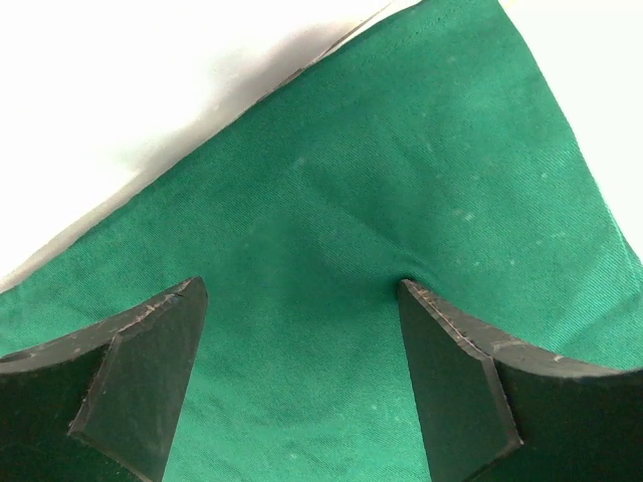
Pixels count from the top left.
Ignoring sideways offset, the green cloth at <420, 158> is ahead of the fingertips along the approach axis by 3.5 centimetres.
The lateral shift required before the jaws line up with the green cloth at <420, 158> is 4.4 centimetres to the right.
